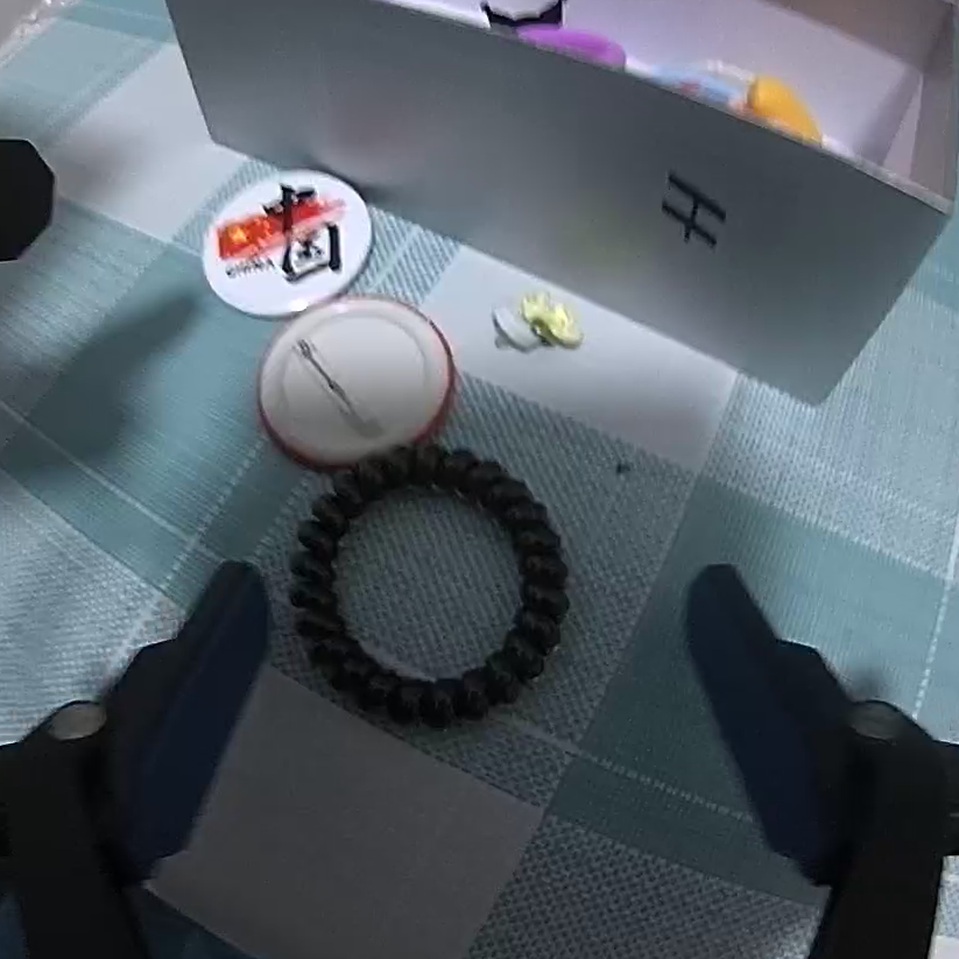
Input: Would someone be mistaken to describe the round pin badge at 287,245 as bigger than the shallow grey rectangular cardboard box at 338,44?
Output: Yes
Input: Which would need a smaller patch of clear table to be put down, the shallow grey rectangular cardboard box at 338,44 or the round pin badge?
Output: The round pin badge
